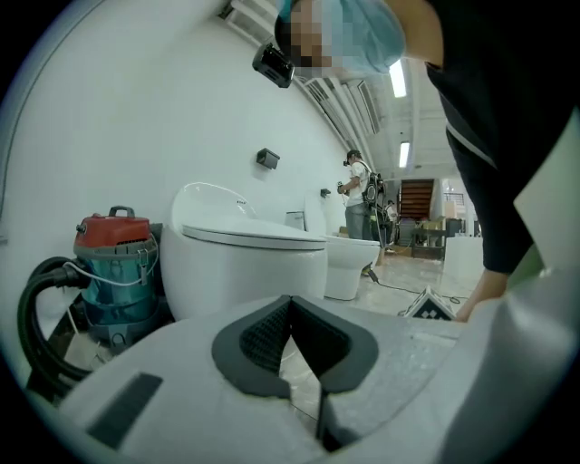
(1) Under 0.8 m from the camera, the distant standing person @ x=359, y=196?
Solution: No
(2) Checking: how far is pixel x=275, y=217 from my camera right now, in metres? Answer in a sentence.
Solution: The image puts pixel x=275, y=217 at a depth of 1.30 m.
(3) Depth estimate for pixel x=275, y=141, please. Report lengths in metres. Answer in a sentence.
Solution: The scene depth at pixel x=275, y=141 is 1.23 m.
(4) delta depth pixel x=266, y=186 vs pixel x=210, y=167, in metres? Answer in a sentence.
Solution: Along the viewing axis, pixel x=266, y=186 lies beyond pixel x=210, y=167 by 0.40 m.
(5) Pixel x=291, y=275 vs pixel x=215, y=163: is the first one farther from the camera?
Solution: No
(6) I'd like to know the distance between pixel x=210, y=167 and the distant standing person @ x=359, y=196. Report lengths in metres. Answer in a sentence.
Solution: A string stretched from pixel x=210, y=167 to the distant standing person @ x=359, y=196 would measure 1.50 m.
